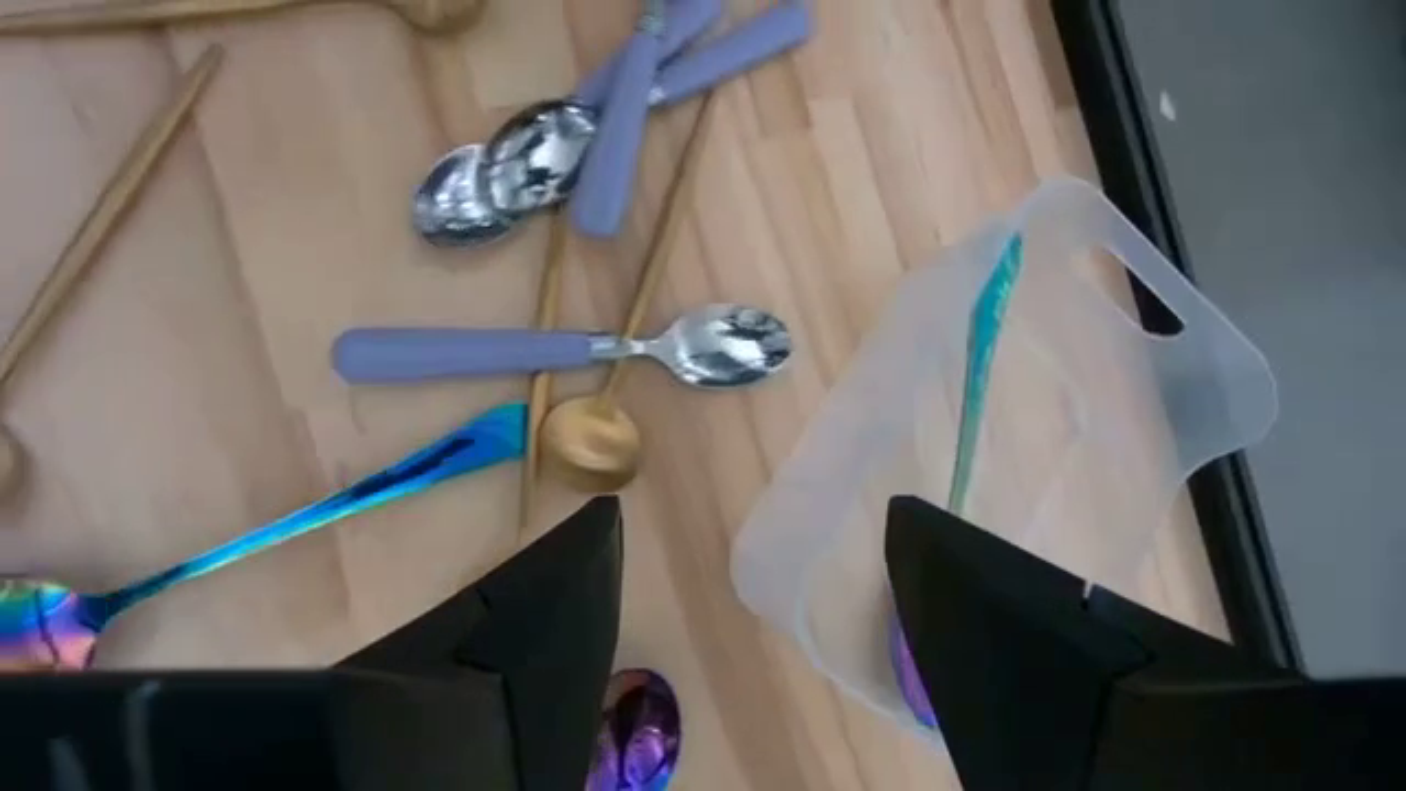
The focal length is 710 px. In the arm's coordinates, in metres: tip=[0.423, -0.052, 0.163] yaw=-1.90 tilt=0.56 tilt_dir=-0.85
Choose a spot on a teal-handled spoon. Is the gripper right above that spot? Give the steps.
Teal-handled spoon: pixel (978, 363)
Going straight down, the gripper lands at: (597, 497)
Error right in the image ~ 0.177 m
Error up in the image ~ 0.060 m
Image right, in the arm's axes = (cos(yaw), sin(yaw)) = (cos(-1.90), sin(-1.90)) = (-0.323, -0.946)
Image up, in the arm's axes = (-sin(yaw), cos(yaw)) = (0.946, -0.323)
Move = error right * image right + error up * image up = 0.177 * (-0.323, -0.946) + 0.060 * (0.946, -0.323) = (0.000, -0.187) m
Target = tip + move = (0.423, -0.052) + (0.000, -0.187) = (0.423, -0.239) m
Distance to move = sqrt(0.000**2 + (-0.187)**2) = 0.187 m
Lined up (within 0.02 m)? 0.187 >= 0.02, so no
